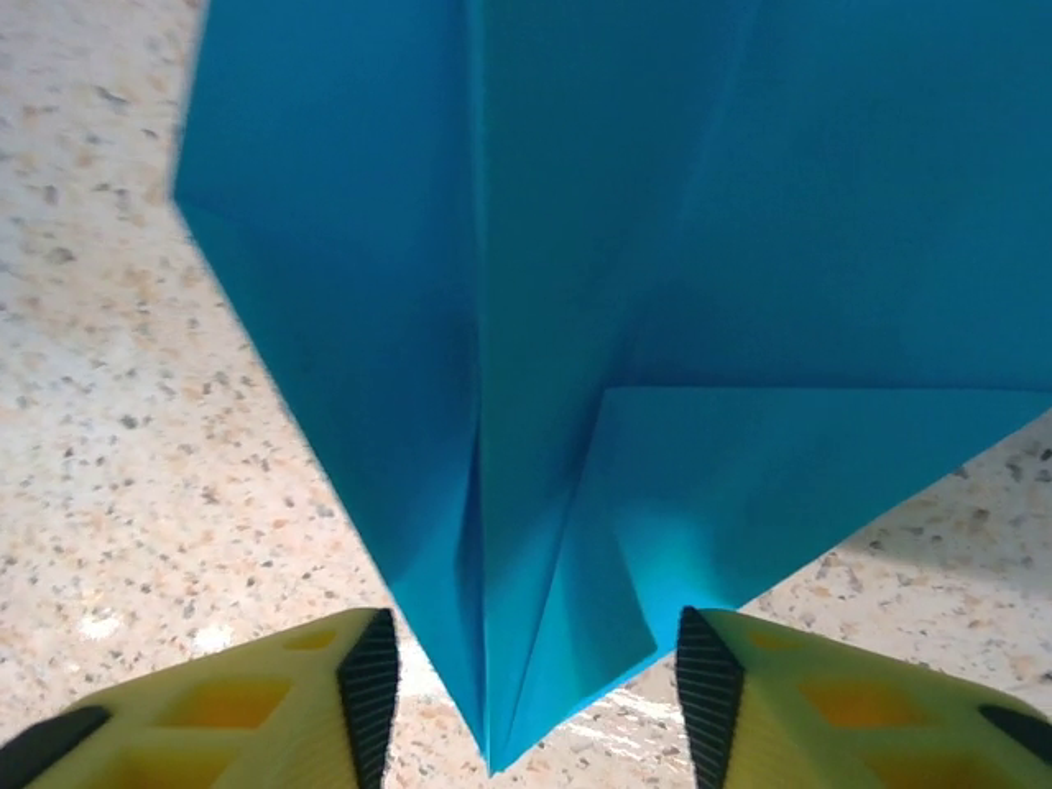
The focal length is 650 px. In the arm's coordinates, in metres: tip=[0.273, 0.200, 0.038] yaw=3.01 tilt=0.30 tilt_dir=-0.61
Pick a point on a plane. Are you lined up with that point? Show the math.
Plane: at (658, 247)
Where the gripper would land: (564, 576)
Error right in the image ~ 0.013 m
Error up in the image ~ 0.054 m
Image right, in the arm's axes = (cos(yaw), sin(yaw)) = (cos(3.01), sin(3.01)) = (-0.991, 0.131)
Image up, in the arm's axes = (-sin(yaw), cos(yaw)) = (-0.131, -0.991)
Move = error right * image right + error up * image up = 0.013 * (-0.991, 0.131) + 0.054 * (-0.131, -0.991) = (-0.020, -0.052) m
Goal = tip + move = (0.273, 0.200) + (-0.020, -0.052) = (0.253, 0.148) m
Length of the move = sqrt((-0.020)**2 + (-0.052)**2) = 0.056 m
Lined up (within 0.02 m)? 0.056 >= 0.02, so no
